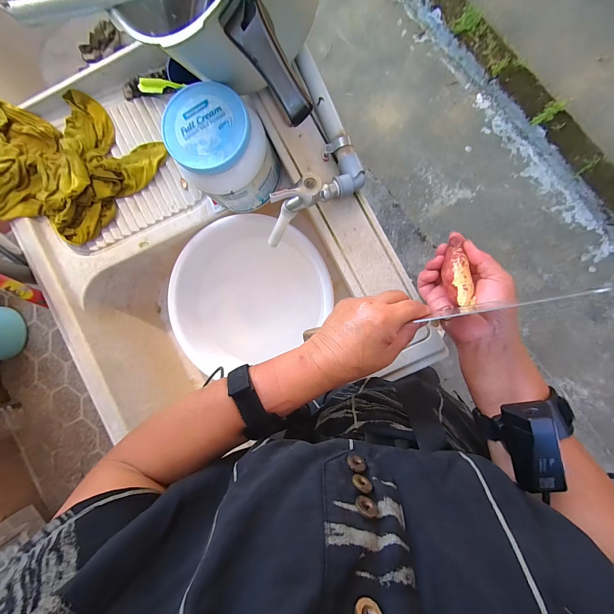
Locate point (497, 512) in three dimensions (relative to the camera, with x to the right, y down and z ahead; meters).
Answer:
(0.122, 0.131, 0.183)

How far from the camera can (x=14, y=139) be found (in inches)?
20.93

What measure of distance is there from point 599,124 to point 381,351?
1607mm

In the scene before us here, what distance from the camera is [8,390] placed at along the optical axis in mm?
1514

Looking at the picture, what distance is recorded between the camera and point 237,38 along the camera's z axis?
0.942ft

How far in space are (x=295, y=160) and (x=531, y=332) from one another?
3.998ft

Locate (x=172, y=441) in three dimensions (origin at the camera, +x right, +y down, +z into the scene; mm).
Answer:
(-112, 112, 238)

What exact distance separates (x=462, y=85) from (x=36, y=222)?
1.543m

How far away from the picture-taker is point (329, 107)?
394mm

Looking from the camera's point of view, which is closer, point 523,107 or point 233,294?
point 233,294

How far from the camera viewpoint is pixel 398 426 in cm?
29.0

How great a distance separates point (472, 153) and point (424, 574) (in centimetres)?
144.2

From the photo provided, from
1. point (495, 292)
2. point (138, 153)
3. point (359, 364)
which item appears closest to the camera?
point (359, 364)

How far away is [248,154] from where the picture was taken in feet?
1.392

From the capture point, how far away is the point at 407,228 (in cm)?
114.3

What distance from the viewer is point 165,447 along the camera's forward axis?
0.772 feet

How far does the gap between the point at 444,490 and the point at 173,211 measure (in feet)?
1.942

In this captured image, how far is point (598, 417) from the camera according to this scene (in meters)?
1.118

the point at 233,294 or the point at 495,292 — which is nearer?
the point at 495,292

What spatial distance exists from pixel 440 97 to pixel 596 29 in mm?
585

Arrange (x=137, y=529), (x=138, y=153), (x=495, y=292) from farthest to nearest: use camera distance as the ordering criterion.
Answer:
(x=138, y=153) > (x=495, y=292) > (x=137, y=529)

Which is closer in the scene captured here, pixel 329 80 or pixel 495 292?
pixel 495 292

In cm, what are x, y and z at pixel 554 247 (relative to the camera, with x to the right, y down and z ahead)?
(99.5, -23.9, 114.9)
